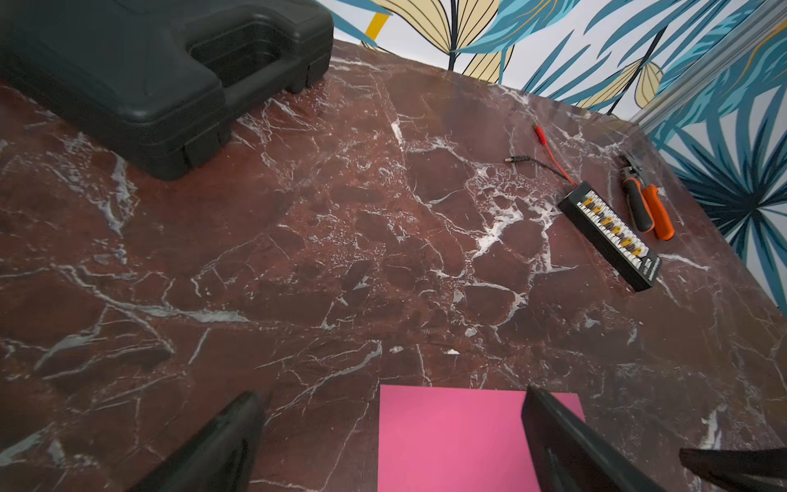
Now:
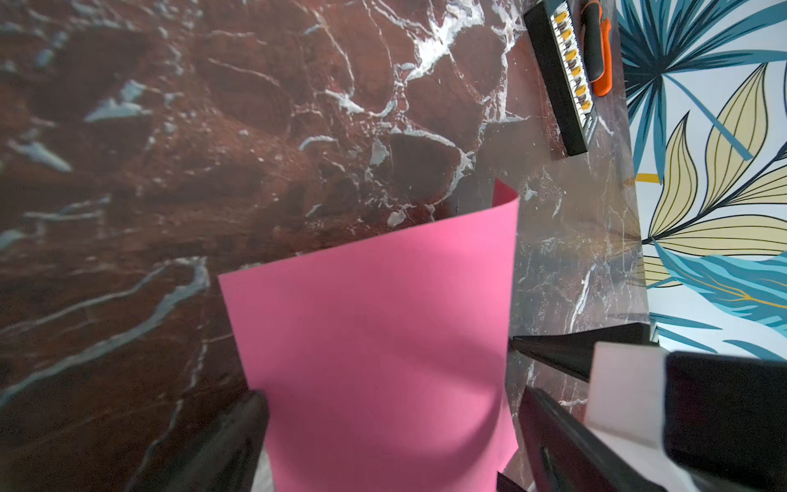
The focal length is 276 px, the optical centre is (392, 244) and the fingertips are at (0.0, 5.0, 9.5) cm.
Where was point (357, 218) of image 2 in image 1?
[447, 330]
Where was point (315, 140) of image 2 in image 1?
[425, 292]
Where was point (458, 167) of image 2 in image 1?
[513, 303]
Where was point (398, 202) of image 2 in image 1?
[471, 322]
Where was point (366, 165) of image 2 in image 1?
[451, 302]
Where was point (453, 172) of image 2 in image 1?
[510, 306]
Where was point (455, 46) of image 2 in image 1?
[503, 235]
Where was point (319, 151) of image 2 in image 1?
[427, 296]
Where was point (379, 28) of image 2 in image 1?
[455, 237]
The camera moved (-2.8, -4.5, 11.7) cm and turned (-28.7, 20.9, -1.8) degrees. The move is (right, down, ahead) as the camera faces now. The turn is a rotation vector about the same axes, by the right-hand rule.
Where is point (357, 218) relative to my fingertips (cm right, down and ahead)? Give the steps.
Match in image 1: (447, 330)
Lens distortion: small, but non-square pixels can throw off triangulation
Estimated depth ~ 12.9 cm
Right of the camera = (x - centre x) * depth / focal length = (357 - 392) * 12.9 / 276 = -1.6 cm
Down from the camera = (y - centre y) * depth / focal length = (218 - 244) * 12.9 / 276 = -1.2 cm
From the fingertips = (right, down, depth) - fingertips = (-1.6, -1.2, 12.9) - (0.0, 5.0, 9.5) = (-1.6, -6.2, 3.4) cm
Between the fingers? no
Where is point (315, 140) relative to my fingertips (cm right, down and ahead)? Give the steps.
Match in image 1: (425, 292)
Lens distortion: small
With the camera's turn undone = (425, 292) rotated by (28.7, -20.9, 1.8) degrees = (320, 147)
Disparity in y = 147 - 140 = 7 px, too small to triangulate
Estimated depth ~ 11.8 cm
Right of the camera ~ -3.3 cm
Down from the camera ~ -4.2 cm
From the fingertips = (right, down, depth) - fingertips = (-3.3, -4.2, 11.8) - (0.0, 5.0, 9.5) = (-3.3, -9.2, 2.3) cm
Between the fingers? no
